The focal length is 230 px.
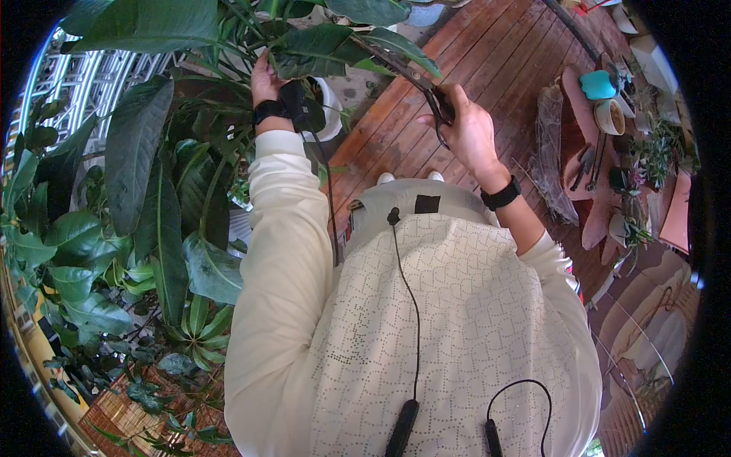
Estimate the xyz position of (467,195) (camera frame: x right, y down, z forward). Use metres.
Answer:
(0.191, -0.055, 0.347)

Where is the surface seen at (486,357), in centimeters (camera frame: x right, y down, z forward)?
(11.9, 11.2, 15.6)

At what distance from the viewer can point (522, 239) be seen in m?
0.262

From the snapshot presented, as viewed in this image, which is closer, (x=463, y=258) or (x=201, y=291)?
(x=463, y=258)

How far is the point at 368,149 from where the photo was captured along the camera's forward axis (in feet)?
4.111

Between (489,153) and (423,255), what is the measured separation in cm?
16.8

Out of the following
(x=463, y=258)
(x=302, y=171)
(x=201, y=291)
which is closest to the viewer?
(x=463, y=258)

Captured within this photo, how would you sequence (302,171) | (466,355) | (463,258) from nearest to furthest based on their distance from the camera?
(466,355) → (463,258) → (302,171)

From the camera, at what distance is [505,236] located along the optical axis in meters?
0.266

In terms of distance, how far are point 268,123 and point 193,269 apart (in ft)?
0.885

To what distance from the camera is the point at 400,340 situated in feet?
0.594

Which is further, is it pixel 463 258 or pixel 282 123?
pixel 282 123

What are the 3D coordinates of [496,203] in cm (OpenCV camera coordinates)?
(20.2, -3.5, 27.7)

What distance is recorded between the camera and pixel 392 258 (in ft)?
0.846

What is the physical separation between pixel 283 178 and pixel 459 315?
0.262 m

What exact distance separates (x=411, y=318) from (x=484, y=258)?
0.446ft

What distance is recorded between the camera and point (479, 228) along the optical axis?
262 millimetres

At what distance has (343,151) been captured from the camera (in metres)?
1.284

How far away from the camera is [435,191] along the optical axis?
13.99 inches

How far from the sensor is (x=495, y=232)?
0.867 ft

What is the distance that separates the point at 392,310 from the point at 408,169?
1.155m

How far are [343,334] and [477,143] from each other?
10.60 inches

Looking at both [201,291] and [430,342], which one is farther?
[201,291]
